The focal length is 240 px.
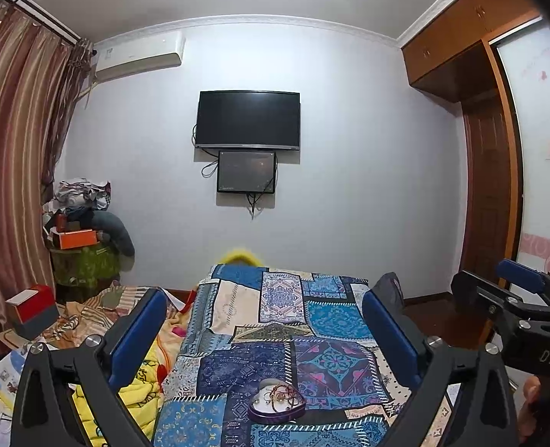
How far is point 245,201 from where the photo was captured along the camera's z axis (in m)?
1.65

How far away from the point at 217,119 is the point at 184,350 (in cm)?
144.1

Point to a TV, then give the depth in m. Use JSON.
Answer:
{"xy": [247, 120], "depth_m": 1.508}

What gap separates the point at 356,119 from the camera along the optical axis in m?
1.63

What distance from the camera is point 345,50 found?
5.088 ft

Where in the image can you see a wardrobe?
(490,176)

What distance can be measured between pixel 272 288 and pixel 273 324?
0.24 metres

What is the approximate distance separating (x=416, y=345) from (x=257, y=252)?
164.7 centimetres

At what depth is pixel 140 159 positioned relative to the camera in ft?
5.06

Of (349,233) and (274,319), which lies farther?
(349,233)

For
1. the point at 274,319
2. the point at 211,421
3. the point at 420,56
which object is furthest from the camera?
the point at 420,56

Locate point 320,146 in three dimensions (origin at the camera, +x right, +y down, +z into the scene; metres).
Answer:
(0.333, -0.563, 1.639)

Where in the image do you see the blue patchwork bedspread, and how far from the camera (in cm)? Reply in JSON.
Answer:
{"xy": [325, 314], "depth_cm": 82.6}

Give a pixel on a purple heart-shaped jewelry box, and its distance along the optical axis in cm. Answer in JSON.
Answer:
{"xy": [276, 405], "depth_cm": 32.2}

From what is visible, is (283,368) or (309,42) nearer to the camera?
(283,368)

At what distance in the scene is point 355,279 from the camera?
1.03 meters

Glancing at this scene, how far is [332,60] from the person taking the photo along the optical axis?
1557 millimetres

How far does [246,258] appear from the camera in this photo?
168.7cm

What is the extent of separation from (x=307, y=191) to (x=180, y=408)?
1.52 m

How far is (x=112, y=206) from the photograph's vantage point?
5.108ft

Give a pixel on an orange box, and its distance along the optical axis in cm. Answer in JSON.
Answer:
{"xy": [76, 240], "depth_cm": 110.6}

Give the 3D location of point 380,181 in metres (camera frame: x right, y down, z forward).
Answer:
(0.828, -0.331, 1.706)
